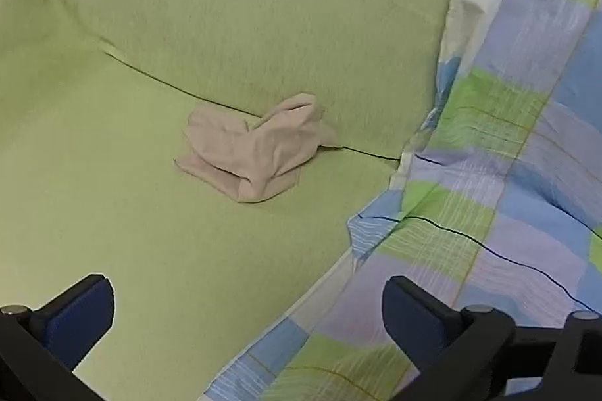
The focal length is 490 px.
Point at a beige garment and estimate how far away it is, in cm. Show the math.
Position in the image: (243, 162)
Edges: (176, 160), (337, 140)
Size in the image = √((337 − 176)² + (160 − 140)²) = 162 px
Physical size ≈ 26.8 cm
Depth = focal length × physical size / size in the image = 490 × 26.8 / 162 = 81.1 cm
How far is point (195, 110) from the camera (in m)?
0.870
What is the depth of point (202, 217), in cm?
73.7
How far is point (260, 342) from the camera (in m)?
0.612
